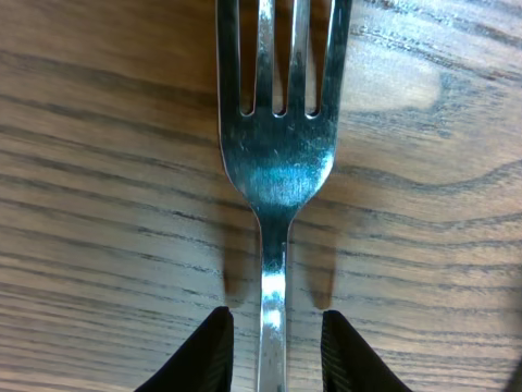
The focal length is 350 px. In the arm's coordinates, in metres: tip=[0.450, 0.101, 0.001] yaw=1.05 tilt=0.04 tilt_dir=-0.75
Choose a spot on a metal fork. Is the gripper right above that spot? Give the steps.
Metal fork: pixel (278, 146)
Spot straight below the gripper: (275, 322)
Gap right in the picture: about 0.000 m
Gap up in the picture: about 0.050 m
Picture right, in the arm's axes = (cos(yaw), sin(yaw)) = (cos(1.05), sin(1.05)) = (0.498, 0.867)
Picture up, in the arm's axes = (-sin(yaw), cos(yaw)) = (-0.867, 0.498)
Move = gap right * picture right + gap up * picture up = 0.000 * (0.498, 0.867) + 0.050 * (-0.867, 0.498) = (-0.043, 0.025) m
New position = tip + move = (0.450, 0.101) + (-0.043, 0.025) = (0.407, 0.126) m
Distance to move = sqrt((-0.043)^2 + 0.025^2) = 0.050 m
Lined up (within 0.02 m)? 0.050 >= 0.02, so no
